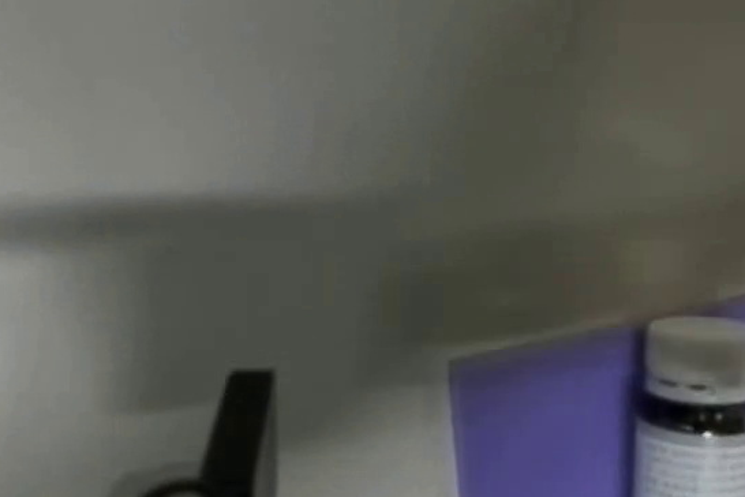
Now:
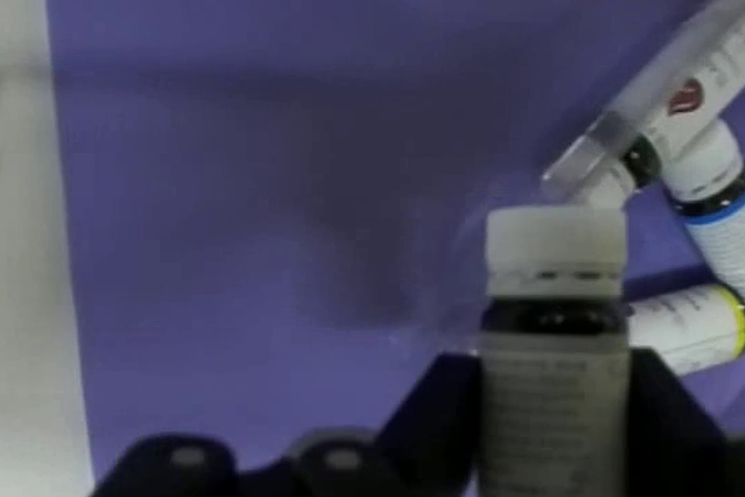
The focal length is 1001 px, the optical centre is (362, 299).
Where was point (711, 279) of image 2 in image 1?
out of view
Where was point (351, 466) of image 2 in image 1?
on the gripper
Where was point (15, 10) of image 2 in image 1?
out of view
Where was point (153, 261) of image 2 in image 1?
out of view
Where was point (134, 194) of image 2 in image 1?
out of view
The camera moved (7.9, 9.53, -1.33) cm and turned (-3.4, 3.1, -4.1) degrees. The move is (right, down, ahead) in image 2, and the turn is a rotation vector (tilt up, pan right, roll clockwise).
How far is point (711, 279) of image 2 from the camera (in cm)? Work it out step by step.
Match in image 1: out of view, so can't triangulate
Depth ≈ 31.5 cm
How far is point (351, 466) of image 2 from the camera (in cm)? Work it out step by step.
Match in image 1: it moves with the camera, so can't triangulate
Depth ≈ 12.0 cm
